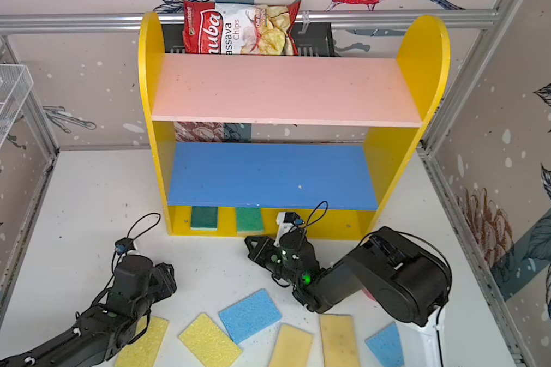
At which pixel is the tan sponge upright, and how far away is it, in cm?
(339, 348), 83.7 cm
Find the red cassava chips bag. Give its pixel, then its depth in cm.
(211, 28), 87.6 cm
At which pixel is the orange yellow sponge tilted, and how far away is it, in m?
(287, 366), 0.816 m
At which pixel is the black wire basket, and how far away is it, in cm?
(309, 38), 92.8 cm
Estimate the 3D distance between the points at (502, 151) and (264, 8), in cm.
65.6
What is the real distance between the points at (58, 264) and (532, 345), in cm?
112.0
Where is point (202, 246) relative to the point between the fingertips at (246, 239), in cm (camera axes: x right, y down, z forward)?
-11.2, 1.9, 0.8
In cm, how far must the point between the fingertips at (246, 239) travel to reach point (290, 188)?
17.3
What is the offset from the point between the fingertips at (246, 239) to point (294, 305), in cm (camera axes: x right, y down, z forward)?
10.4, 13.7, -8.9
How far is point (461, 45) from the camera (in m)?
1.018
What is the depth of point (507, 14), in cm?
91.4
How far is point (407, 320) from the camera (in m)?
0.546
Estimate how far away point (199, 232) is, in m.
1.025
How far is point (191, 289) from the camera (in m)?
0.932
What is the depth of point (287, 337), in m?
0.856
